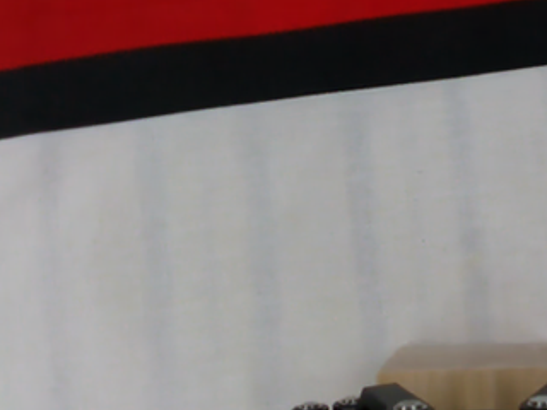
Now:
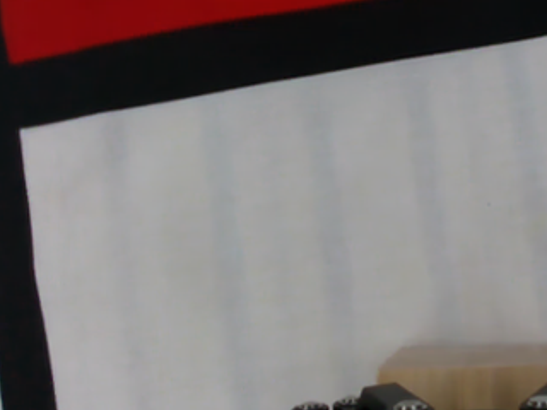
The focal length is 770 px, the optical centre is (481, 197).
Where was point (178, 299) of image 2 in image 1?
[106, 324]
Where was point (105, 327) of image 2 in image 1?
[32, 349]
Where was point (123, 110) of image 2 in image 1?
[60, 130]
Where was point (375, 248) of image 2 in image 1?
[306, 281]
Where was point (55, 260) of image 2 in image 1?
out of view
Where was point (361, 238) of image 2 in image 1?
[293, 270]
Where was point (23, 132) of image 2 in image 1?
out of view
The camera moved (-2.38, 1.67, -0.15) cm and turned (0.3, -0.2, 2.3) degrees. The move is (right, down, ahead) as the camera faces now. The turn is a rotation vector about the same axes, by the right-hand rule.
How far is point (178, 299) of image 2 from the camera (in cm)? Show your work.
Same point in image 1: (106, 324)
Lens distortion: small
With the camera's turn undone = (106, 324) rotated by (-0.3, 0.2, -2.3) degrees = (114, 343)
Parallax in x = 114 - 178 = -64 px
Pixels from centre = 114 - 481 = -367 px
Depth = (focal length × move right - pixels from centre × move ahead) / parallax = (770 × (-2.38) - (-367) × (-0.15)) / (-64) = (-1832.6 - 55.05) / (-64) = -1887.65 / (-64) = 29.5 cm
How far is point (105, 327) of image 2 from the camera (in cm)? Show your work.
Same point in image 1: (32, 349)
Lens distortion: small
With the camera's turn undone = (32, 349) rotated by (-0.3, 0.2, -2.3) degrees = (42, 371)
Parallax in x = 42 - 105 = -63 px
Pixels from centre = 42 - 481 = -439 px
Depth = (focal length × move right - pixels from centre × move ahead) / parallax = (770 × (-2.38) - (-439) × (-0.15)) / (-63) = (-1832.6 - 65.85) / (-63) = -1898.45 / (-63) = 30.1 cm
